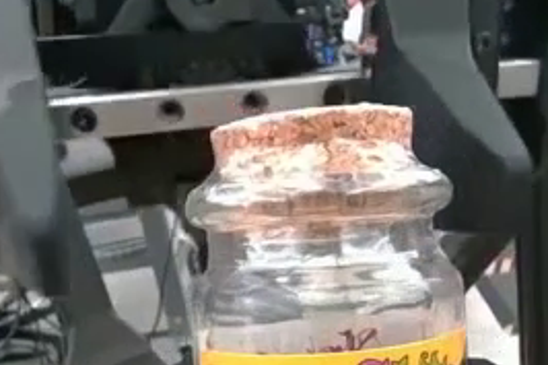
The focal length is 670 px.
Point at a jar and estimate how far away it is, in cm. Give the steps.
Pixel: (330, 289)
Edge pixels: (196, 346), (463, 325)
Apparent size = sqrt((463 - 196)**2 + (346 - 325)**2) = 268 px
Real size ~ 3.6 cm
Distance = focal length * real size / apparent size = 670 * 3.6 / 268 = 9.0 cm
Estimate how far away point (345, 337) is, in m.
0.082
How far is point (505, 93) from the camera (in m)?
0.174
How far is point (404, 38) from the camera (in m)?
0.138
